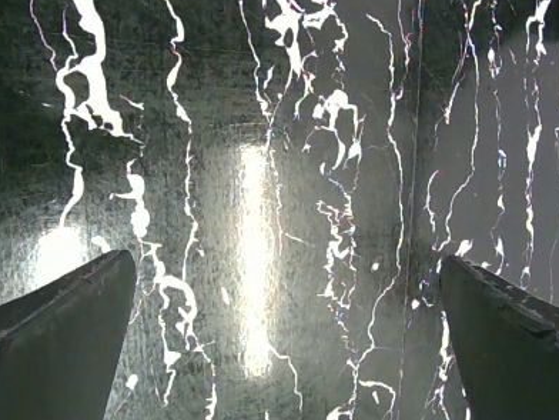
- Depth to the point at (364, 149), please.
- 31.8 centimetres
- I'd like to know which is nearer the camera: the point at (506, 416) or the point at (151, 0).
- the point at (506, 416)
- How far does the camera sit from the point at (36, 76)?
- 21.8 centimetres
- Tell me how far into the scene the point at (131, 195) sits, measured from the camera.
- 24.8 centimetres
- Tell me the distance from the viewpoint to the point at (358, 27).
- 30.0 centimetres
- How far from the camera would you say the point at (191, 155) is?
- 26.0 centimetres
